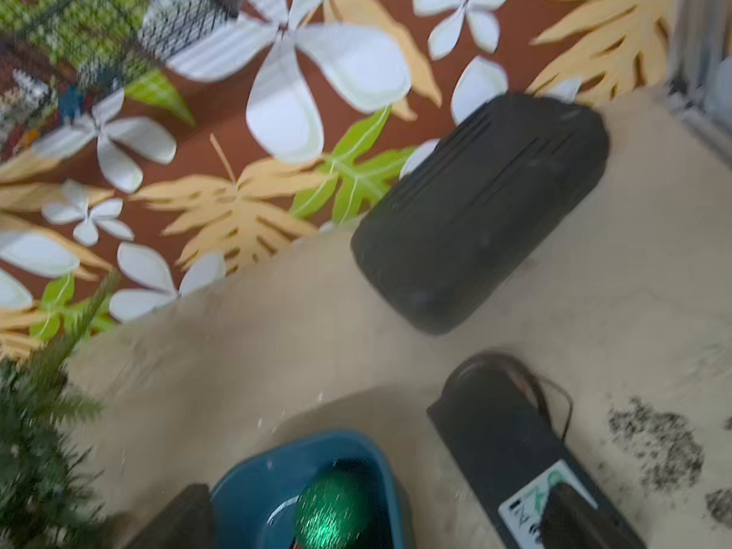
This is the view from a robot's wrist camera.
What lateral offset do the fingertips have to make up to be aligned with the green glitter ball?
Left 29 mm
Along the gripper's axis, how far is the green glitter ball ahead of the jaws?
Roughly 121 mm
